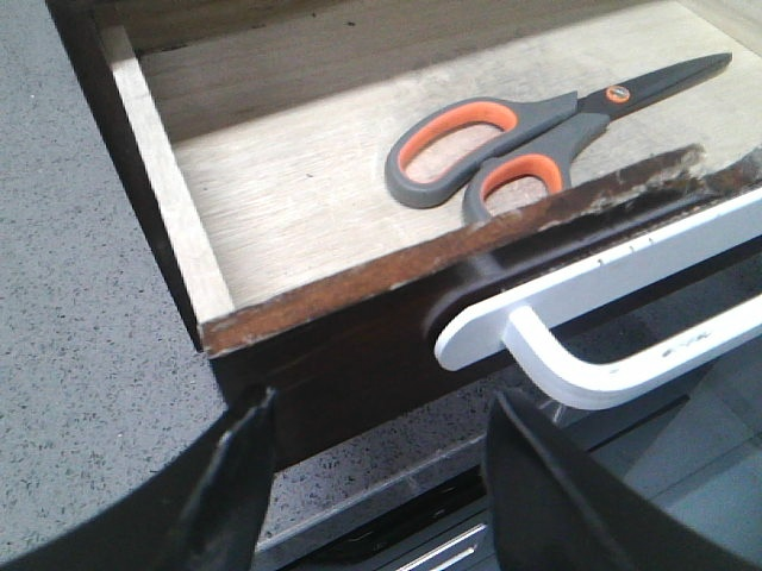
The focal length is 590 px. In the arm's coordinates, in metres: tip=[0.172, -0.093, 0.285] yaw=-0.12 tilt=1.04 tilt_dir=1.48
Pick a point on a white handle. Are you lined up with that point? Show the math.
White handle: pixel (580, 383)
Going straight down, the gripper lands at: (381, 531)
Error right in the picture ≈ 0.050 m
Error up in the picture ≈ 0.022 m
Picture right, in the arm's axes = (cos(yaw), sin(yaw)) = (cos(-0.12), sin(-0.12)) = (0.993, -0.120)
Picture up, in the arm's axes = (-sin(yaw), cos(yaw)) = (0.120, 0.993)
Move = error right × picture right + error up × picture up = 0.050 × (0.993, -0.120) + 0.022 × (0.120, 0.993) = (0.052, 0.016) m
Target = tip + move = (0.172, -0.093) + (0.052, 0.016) = (0.224, -0.077) m
Length of the move = √(0.052² + 0.016²) = 0.054 m
Lined up (within 0.02 m)? 0.054 ≥ 0.02, so no
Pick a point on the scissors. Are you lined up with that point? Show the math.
Scissors: pixel (549, 131)
Going straight down, the gripper lands at: (381, 531)
Error right in the picture ≈ 0.075 m
Error up in the picture ≈ 0.169 m
Picture right, in the arm's axes = (cos(yaw), sin(yaw)) = (cos(-0.12), sin(-0.12)) = (0.993, -0.120)
Picture up, in the arm's axes = (-sin(yaw), cos(yaw)) = (0.120, 0.993)
Move = error right × picture right + error up × picture up = 0.075 × (0.993, -0.120) + 0.169 × (0.120, 0.993) = (0.095, 0.159) m
Target = tip + move = (0.172, -0.093) + (0.095, 0.159) = (0.267, 0.066) m
Length of the move = √(0.095² + 0.159²) = 0.185 m
Lined up (within 0.02 m)? 0.185 ≥ 0.02, so no
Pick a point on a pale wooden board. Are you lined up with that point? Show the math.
Pale wooden board: pixel (283, 115)
Going straight down, the gripper lands at: (381, 531)
Error right in the picture ≈ -0.050 m
Error up in the picture ≈ 0.188 m
Picture right, in the arm's axes = (cos(yaw), sin(yaw)) = (cos(-0.12), sin(-0.12)) = (0.993, -0.120)
Picture up, in the arm's axes = (-sin(yaw), cos(yaw)) = (0.120, 0.993)
Move = error right × picture right + error up × picture up = -0.050 × (0.993, -0.120) + 0.188 × (0.120, 0.993) = (-0.027, 0.193) m
Target = tip + move = (0.172, -0.093) + (-0.027, 0.193) = (0.145, 0.100) m
Length of the move = √((-0.027)² + 0.193²) = 0.195 m
Lined up (within 0.02 m)? 0.195 ≥ 0.02, so no
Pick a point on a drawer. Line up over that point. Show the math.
Drawer: pixel (250, 115)
Going straight down, the gripper lands at: (381, 531)
Error right in the picture ≈ -0.065 m
Error up in the picture ≈ 0.187 m
Picture right, in the arm's axes = (cos(yaw), sin(yaw)) = (cos(-0.12), sin(-0.12)) = (0.993, -0.120)
Picture up, in the arm's axes = (-sin(yaw), cos(yaw)) = (0.120, 0.993)
Move = error right × picture right + error up × picture up = -0.065 × (0.993, -0.120) + 0.187 × (0.120, 0.993) = (-0.042, 0.193) m
Target = tip + move = (0.172, -0.093) + (-0.042, 0.193) = (0.130, 0.100) m
Length of the move = √((-0.042)² + 0.193²) = 0.198 m
Lined up before the move (within 0.02 m)? 0.198 ≥ 0.02, so no
